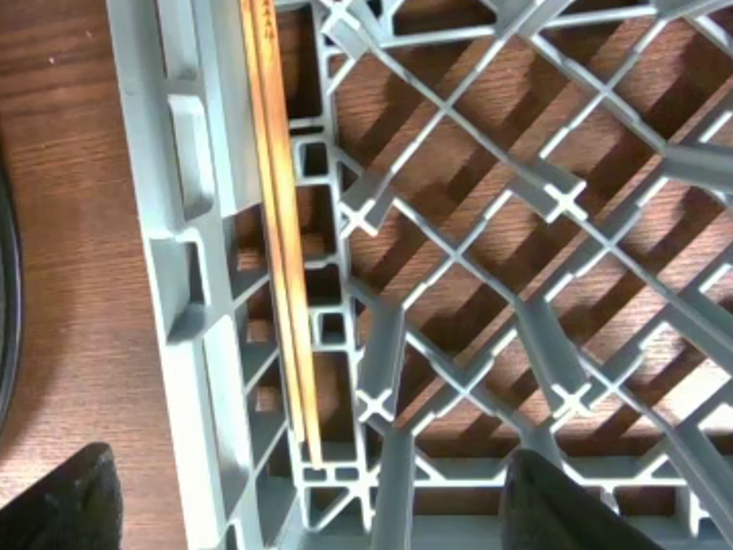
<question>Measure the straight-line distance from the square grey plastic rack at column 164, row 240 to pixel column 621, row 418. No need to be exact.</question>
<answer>Close to 8 in.</answer>
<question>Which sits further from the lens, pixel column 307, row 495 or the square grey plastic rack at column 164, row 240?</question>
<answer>Pixel column 307, row 495 lies farther out.</answer>
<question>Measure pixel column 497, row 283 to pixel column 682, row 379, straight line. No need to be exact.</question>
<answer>3 in or so.</answer>
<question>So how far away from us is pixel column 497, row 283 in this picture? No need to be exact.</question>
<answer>Close to 10 in.</answer>
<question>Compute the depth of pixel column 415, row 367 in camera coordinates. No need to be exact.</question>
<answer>It's 11 in away.</answer>
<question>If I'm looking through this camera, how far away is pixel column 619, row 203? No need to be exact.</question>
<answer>That's 10 in.</answer>
